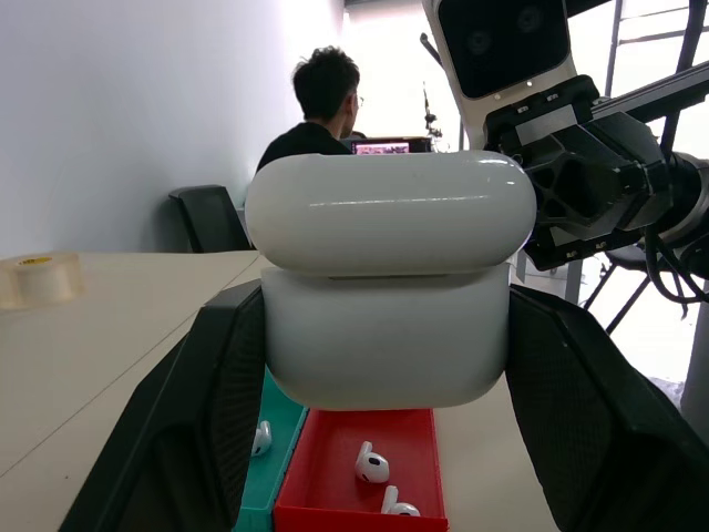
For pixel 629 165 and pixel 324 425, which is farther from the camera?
pixel 324 425

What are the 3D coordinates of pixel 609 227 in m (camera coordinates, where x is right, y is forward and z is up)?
(0.083, 0.141, 0.013)

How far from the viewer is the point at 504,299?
0.09 m

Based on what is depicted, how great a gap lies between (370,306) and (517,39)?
132mm

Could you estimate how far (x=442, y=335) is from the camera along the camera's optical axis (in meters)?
0.09

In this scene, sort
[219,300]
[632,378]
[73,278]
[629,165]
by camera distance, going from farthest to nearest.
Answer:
[73,278]
[629,165]
[219,300]
[632,378]

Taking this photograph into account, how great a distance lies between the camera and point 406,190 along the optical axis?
7.7 cm

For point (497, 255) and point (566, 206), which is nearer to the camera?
point (497, 255)

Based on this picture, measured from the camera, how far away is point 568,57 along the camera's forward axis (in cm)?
16.1

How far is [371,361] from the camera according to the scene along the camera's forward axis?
0.280ft

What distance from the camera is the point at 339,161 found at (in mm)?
83

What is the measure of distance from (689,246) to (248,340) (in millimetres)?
310

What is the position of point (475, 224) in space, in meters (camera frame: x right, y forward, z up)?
(0.021, 0.076, 0.008)

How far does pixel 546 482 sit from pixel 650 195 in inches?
3.69

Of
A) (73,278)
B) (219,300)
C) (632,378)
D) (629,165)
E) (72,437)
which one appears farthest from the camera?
(73,278)

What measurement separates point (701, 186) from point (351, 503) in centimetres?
27.9

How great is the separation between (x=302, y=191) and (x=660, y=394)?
64 millimetres

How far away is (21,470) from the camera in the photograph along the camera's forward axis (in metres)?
0.30

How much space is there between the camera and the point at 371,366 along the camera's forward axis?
0.09m

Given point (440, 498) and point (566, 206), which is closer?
point (566, 206)

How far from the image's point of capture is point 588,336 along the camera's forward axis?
6.9cm

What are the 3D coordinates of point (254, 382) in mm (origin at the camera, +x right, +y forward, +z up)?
(-19, 84, -22)
